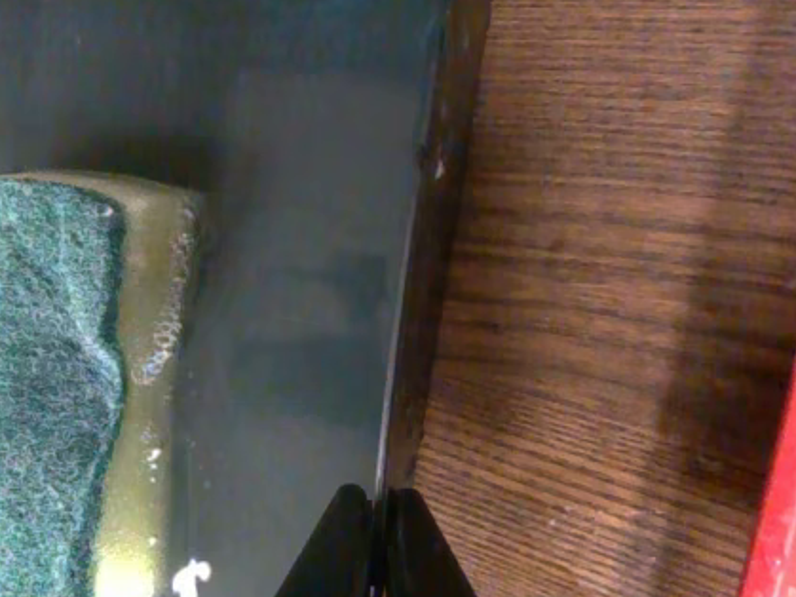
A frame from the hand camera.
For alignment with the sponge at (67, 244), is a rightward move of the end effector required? no
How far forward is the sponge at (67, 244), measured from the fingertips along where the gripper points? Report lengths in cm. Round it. 4 cm
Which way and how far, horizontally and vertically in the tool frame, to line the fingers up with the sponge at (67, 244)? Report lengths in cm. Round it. left 6 cm, up 3 cm
